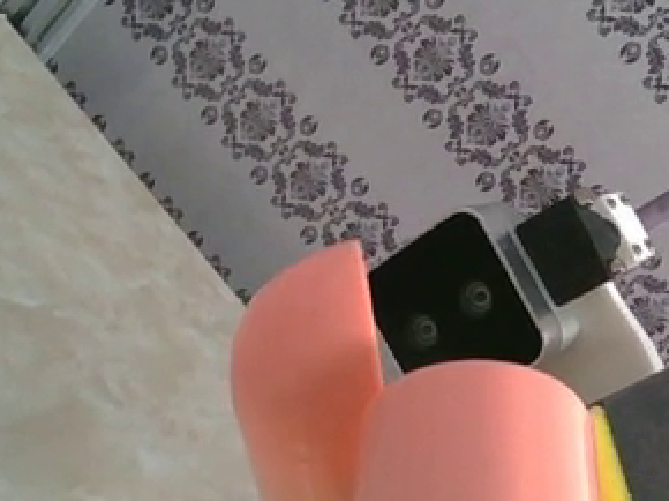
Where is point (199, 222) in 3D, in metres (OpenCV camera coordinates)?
(-0.104, -0.020, 0.747)

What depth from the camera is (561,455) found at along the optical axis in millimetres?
70

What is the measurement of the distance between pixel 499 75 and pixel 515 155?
0.057 m

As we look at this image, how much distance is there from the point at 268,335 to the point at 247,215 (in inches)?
25.35

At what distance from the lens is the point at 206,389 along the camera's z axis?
563 mm

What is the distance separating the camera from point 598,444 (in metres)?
0.132

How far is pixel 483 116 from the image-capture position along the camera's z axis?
65.0cm

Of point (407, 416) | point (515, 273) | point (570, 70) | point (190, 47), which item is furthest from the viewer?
point (190, 47)

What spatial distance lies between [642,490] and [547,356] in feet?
0.270

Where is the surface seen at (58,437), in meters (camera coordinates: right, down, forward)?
(-0.132, 0.091, 0.452)

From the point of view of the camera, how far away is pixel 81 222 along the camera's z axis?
0.591 m

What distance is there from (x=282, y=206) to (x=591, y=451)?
649mm

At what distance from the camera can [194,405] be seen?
1.787 feet

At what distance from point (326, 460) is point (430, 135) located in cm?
59.2

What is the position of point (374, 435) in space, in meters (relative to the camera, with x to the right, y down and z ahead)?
(0.003, 0.015, 0.075)

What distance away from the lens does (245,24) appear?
0.710m

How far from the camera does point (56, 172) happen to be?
2.009 feet

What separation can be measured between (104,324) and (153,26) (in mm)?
292

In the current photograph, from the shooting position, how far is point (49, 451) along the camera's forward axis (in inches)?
17.38

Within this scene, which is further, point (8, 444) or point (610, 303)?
point (8, 444)

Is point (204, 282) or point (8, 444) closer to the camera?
point (8, 444)

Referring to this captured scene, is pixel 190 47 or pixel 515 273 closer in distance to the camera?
pixel 515 273

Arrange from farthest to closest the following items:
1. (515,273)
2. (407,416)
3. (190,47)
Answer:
(190,47) > (515,273) > (407,416)
